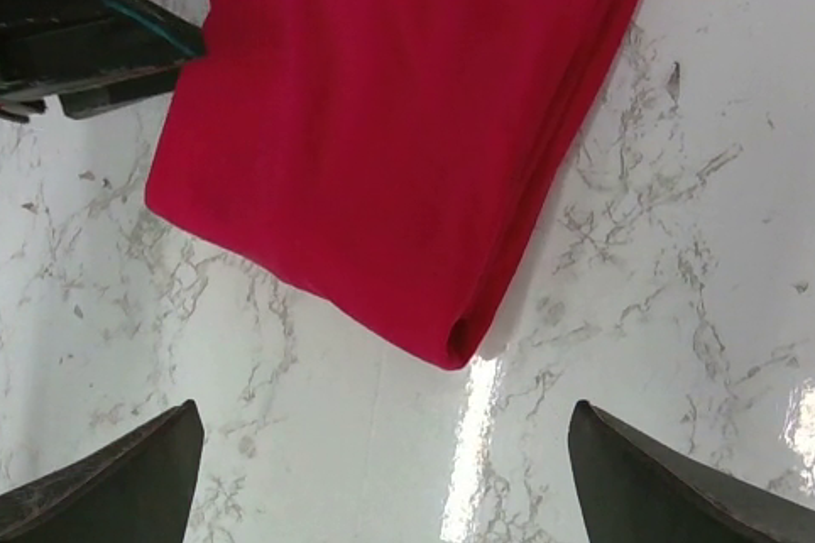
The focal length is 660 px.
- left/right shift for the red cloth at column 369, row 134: Left 0.6 centimetres.
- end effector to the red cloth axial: 17.5 centimetres.
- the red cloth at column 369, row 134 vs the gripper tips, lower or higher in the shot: Higher.
